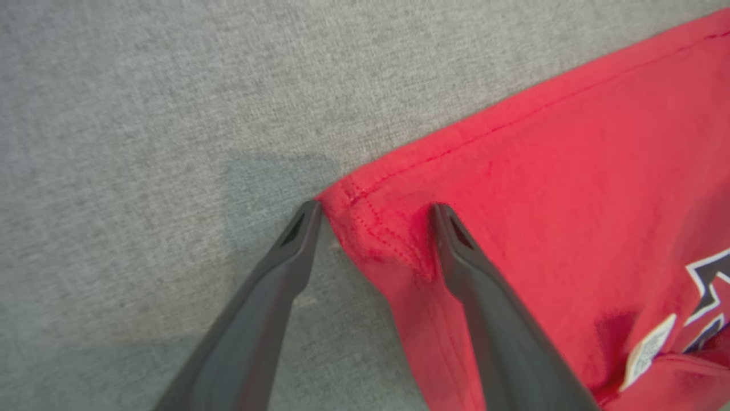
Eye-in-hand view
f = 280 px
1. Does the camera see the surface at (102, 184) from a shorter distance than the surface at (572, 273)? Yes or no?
yes
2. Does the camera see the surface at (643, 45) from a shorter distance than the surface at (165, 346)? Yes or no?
no
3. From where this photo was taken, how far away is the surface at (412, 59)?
9.7 cm or so.
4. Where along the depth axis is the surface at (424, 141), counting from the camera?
Somewhere near 9.9 cm.
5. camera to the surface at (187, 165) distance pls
It's roughly 8.4 cm from the lens.
